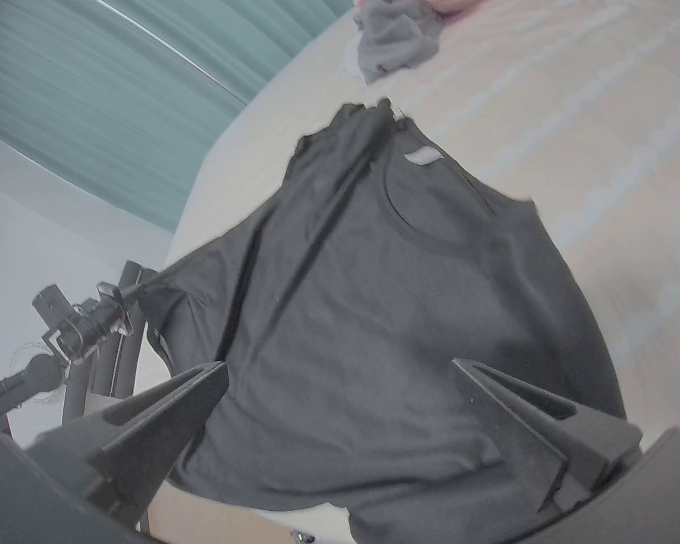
Question: What depth does the camera see the surface at 406,449 at, in mm?
Answer: Seen from the camera, the surface at 406,449 lies at a depth of 139 mm.

Question: Find the distance between the surface at 234,318 and the camera. (Unit: mm)
Answer: The distance from the camera to the surface at 234,318 is 321 mm.

Question: Who's closer to the camera, the surface at 313,175 or the surface at 147,174?
Answer: Of the surface at 147,174 and the surface at 313,175, the one nearer the lens is the surface at 313,175.

Question: Am I right that the surface at 142,271 is closer to the camera than the surface at 512,68, or not?
Answer: no

Question: Depth reading at the surface at 448,356, in mm?
Answer: Looking through the camera, the surface at 448,356 is about 149 mm away.

Question: Could you tell me how far apart the surface at 142,271 and the surface at 448,356 really are, in mm?
Answer: From the surface at 142,271 to the surface at 448,356 it is 2568 mm.

